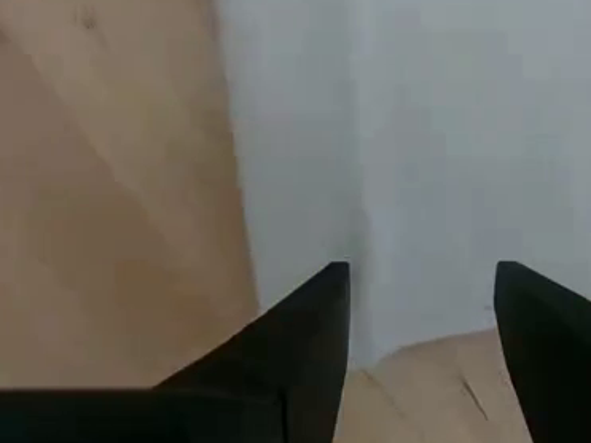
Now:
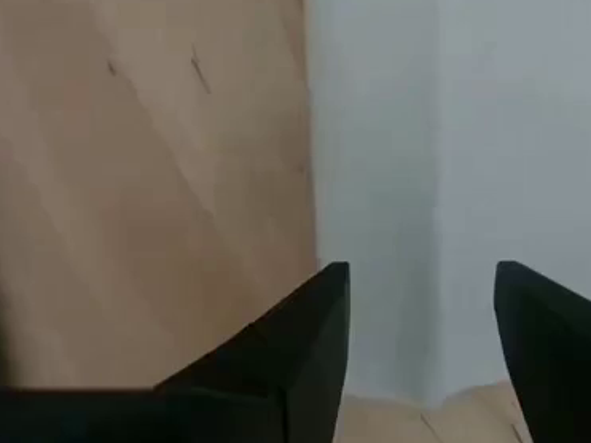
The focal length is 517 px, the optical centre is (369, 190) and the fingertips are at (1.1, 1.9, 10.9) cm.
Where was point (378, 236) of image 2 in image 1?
[308, 205]
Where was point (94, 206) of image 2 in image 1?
out of view
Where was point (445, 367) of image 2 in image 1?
[380, 326]
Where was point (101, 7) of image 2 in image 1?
out of view
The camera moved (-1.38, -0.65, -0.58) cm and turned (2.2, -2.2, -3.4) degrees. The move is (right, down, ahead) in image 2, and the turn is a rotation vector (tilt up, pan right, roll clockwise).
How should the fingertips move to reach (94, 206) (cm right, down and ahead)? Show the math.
Same point in image 1: out of view, so can't triangulate
Depth ≈ 12.2 cm
Right of the camera = (x - centre x) * depth / focal length = (94 - 369) * 12.2 / 517 = -6.5 cm
Down from the camera = (y - centre y) * depth / focal length = (206 - 190) * 12.2 / 517 = 0.4 cm
From the fingertips = (right, down, depth) - fingertips = (-6.5, 0.4, 12.2) - (1.1, 1.9, 10.9) = (-7.6, -1.5, 1.3) cm
Between the fingers? no
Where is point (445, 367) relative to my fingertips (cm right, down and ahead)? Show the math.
Same point in image 1: (380, 326)
Lens distortion: small
Corrected for the turn = (380, 326) rotated by (-2.2, 2.2, 3.4) degrees = (391, 349)
Shift in x = 391 - 445 = -54 px
Pixels from centre = 391 - 369 = 22 px
Depth = (focal length * move right - pixels from centre * move ahead) / shift = (517 * (-1.38) - 22 * (-0.58)) / (-54) = (-713.46 - (-12.76)) / (-54) = -700.7 / (-54) = 13.0 cm
Right of the camera = (x - centre x) * depth / focal length = (445 - 369) * 13.0 / 517 = 1.9 cm
Down from the camera = (y - centre y) * depth / focal length = (367 - 190) * 13.0 / 517 = 4.5 cm
From the fingertips = (right, down, depth) - fingertips = (1.9, 4.5, 13.0) - (1.1, 1.9, 10.9) = (0.8, 2.6, 2.1) cm
Between the fingers? no
